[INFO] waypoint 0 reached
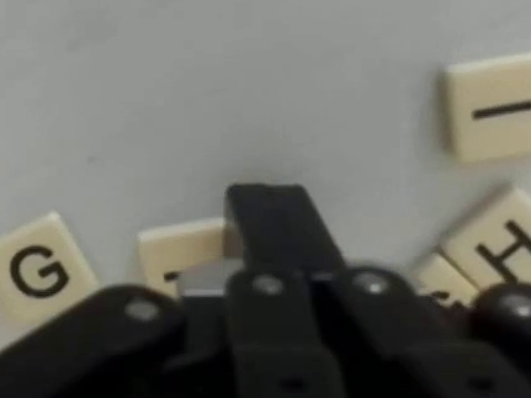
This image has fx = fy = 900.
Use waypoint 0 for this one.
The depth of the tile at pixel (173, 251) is 7.1 inches.
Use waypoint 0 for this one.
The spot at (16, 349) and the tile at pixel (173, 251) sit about 2.8 inches from each other.
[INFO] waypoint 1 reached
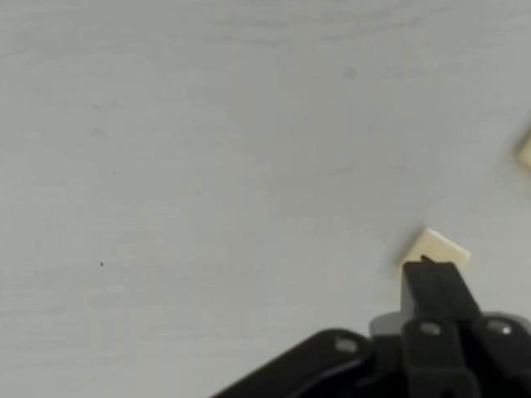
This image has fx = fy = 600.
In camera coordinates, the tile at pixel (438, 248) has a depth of 7.7 inches.
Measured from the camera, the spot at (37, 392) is 8.7 inches away.
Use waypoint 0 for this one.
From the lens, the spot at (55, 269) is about 7.0 inches away.
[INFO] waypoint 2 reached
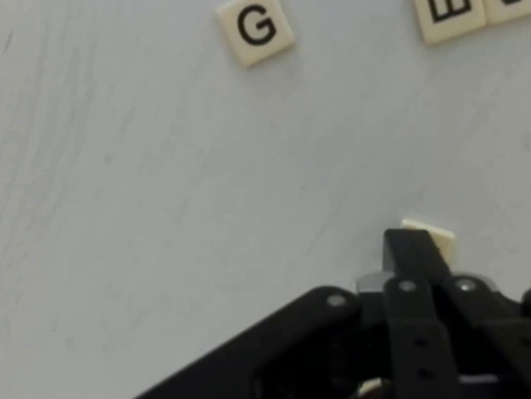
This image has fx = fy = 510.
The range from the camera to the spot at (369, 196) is 6.7 inches.
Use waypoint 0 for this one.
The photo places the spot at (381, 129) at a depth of 7.0 inches.
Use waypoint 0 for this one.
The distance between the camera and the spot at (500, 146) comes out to 7.1 inches.
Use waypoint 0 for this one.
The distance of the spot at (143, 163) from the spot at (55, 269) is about 1.1 inches.
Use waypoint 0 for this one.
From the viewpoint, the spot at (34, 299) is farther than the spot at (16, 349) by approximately 2.7 inches.
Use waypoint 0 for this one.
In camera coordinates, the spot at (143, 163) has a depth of 6.8 inches.
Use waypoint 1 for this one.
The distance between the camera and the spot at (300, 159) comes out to 7.6 inches.
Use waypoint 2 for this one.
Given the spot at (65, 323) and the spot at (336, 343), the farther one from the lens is the spot at (65, 323).
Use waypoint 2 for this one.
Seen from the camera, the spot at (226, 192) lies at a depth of 7.1 inches.
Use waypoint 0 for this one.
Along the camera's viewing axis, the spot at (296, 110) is 6.8 inches out.
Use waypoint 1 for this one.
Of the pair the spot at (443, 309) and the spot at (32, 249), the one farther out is the spot at (32, 249).
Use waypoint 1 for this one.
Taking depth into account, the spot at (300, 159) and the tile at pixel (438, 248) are 2.2 inches apart.
